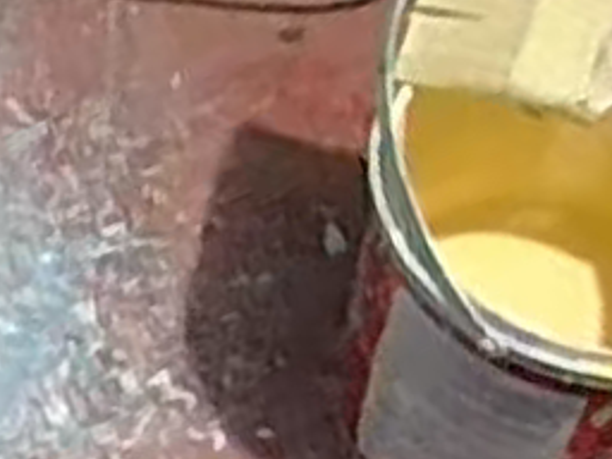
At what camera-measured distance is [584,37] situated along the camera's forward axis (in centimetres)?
68.6

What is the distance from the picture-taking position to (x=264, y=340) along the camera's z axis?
81.6 centimetres

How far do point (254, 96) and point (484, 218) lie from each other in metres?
0.148

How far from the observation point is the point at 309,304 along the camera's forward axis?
0.846 m

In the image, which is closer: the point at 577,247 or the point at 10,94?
the point at 577,247

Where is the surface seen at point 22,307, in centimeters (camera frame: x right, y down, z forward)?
(-14.3, 3.9, 80.8)

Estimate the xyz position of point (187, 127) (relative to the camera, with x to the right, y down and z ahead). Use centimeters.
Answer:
(-6.4, -5.5, 87.7)

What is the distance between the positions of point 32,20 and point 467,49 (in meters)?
0.338

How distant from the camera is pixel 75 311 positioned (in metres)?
0.809

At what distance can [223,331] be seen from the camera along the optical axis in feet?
2.666

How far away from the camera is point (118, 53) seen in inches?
35.71

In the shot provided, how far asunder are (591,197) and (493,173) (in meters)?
0.056

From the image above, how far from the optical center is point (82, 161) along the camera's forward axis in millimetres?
864

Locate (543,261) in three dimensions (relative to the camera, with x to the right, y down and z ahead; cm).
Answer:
(11.8, 1.6, 81.5)

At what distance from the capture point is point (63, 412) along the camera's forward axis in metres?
0.780

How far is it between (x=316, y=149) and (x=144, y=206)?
3.99 inches

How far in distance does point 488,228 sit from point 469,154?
4.7 cm

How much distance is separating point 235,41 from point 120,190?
0.119m

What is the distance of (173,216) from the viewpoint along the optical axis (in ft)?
2.777
